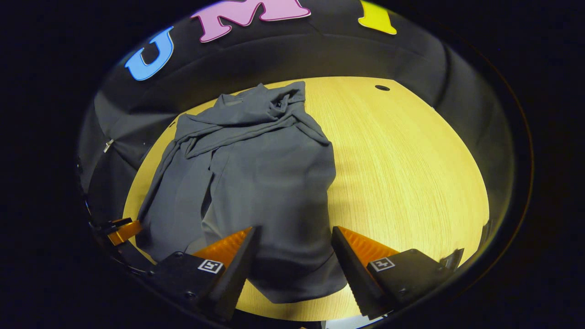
Which one's further back, the surface at (192,233) or the surface at (215,132)? Answer in a sentence.
Seen from the camera, of the surface at (192,233) and the surface at (215,132) the further one is the surface at (215,132).
Is the surface at (201,184) or the surface at (266,243) the nearer one? Answer in a sentence.
Of the surface at (201,184) and the surface at (266,243), the lower depth value goes to the surface at (266,243).
Looking at this photo, what's the depth of the surface at (347,187)? Answer in a sentence.
Measured from the camera, the surface at (347,187) is 19.3 centimeters away.
How much distance separates the camera from the surface at (183,188)? Answer in a sentence.
The surface at (183,188) appears at a camera distance of 22.5 centimeters.
Where along the depth axis is the surface at (332,170), counting from the camera? Answer in a sentence.
In this image, the depth of the surface at (332,170) is roughly 20.7 centimeters.
